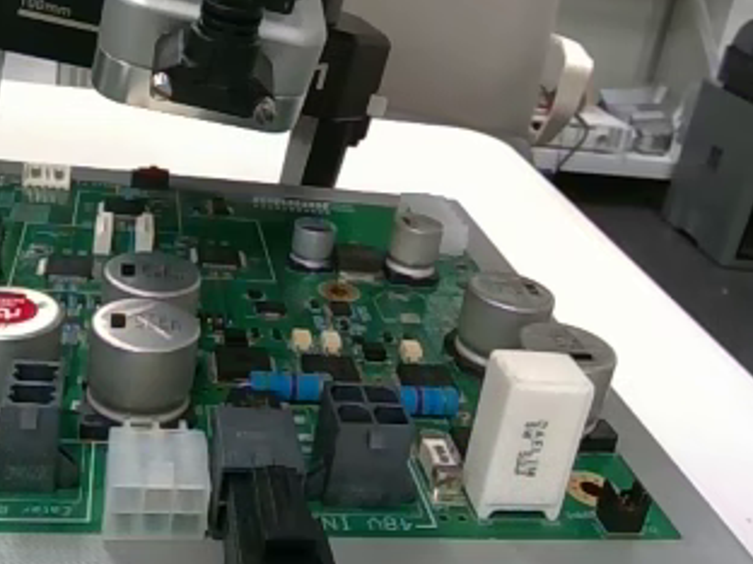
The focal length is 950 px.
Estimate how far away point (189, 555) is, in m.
0.127
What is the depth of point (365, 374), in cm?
17.6
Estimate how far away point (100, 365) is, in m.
0.152
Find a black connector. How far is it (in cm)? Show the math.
Pixel: (273, 541)
Endpoints: (225, 542), (327, 542)
Span in pixels = 327 − 225 = 102 px
True span ≈ 1.3 cm
Depth = focal length × true span / span in pixels = 950 × 1.3 / 102 = 12.1 cm
